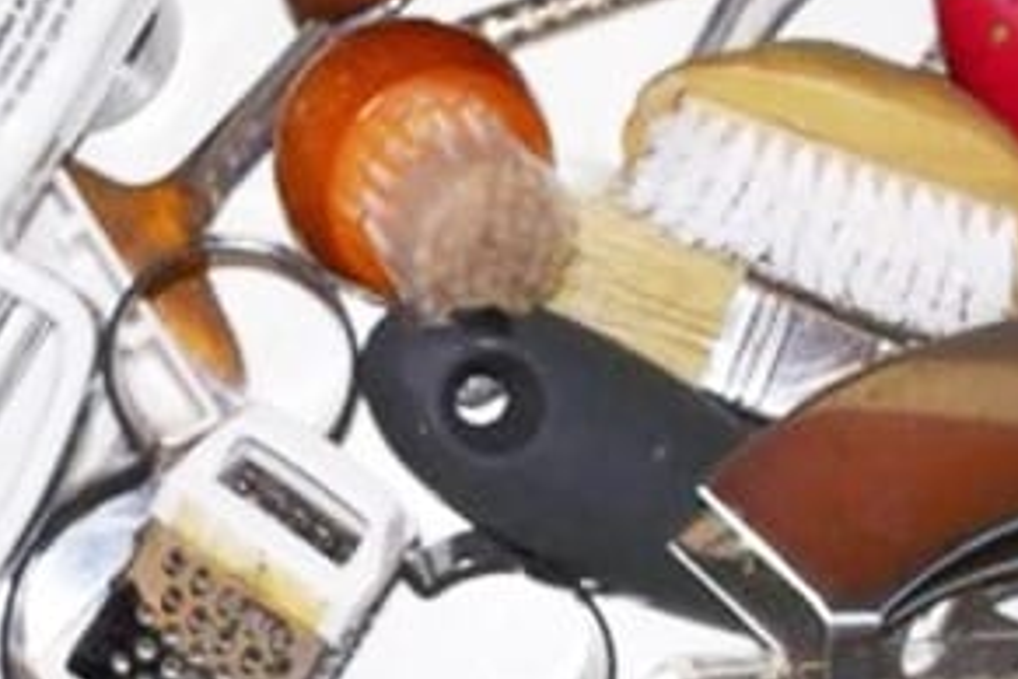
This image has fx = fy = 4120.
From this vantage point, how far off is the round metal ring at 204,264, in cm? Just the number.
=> 82.8
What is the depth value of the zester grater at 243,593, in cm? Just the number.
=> 80.4
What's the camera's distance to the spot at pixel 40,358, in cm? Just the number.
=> 81.4
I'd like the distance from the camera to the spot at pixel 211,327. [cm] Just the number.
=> 83.0
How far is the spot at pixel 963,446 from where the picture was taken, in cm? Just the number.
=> 76.3
